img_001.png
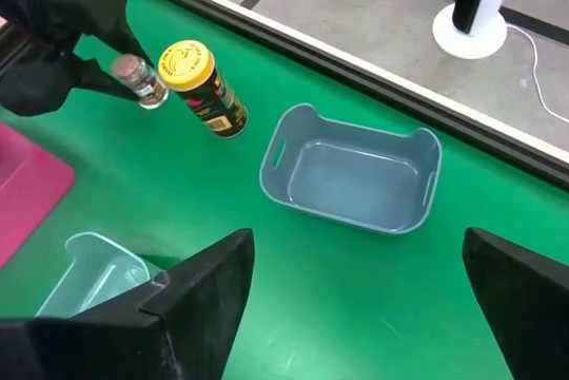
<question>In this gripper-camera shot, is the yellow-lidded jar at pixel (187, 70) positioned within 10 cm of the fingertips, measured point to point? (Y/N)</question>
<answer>N</answer>
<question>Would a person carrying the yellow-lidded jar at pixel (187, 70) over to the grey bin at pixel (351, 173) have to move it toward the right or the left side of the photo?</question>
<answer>right</answer>
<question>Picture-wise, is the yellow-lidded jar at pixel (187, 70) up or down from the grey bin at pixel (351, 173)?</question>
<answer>up</answer>
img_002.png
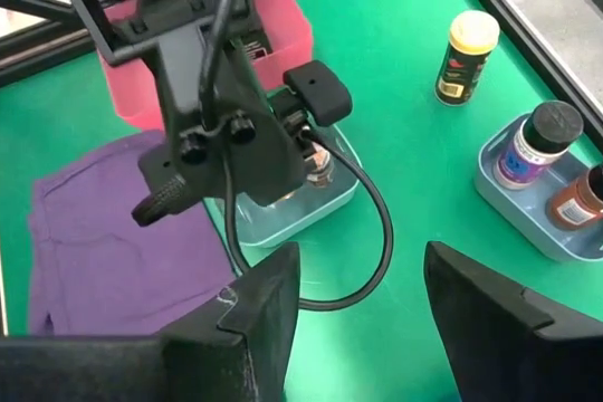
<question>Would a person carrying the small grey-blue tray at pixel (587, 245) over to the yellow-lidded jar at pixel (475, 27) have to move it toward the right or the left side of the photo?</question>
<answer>left</answer>
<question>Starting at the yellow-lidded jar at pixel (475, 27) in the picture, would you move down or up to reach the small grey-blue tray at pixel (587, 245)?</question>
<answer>down</answer>
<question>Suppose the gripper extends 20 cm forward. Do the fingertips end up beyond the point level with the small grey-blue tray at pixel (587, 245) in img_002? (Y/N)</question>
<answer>N</answer>
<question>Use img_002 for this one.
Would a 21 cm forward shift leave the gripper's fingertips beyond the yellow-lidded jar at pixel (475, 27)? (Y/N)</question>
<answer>N</answer>
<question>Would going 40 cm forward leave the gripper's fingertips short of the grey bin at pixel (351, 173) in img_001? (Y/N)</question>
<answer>N</answer>
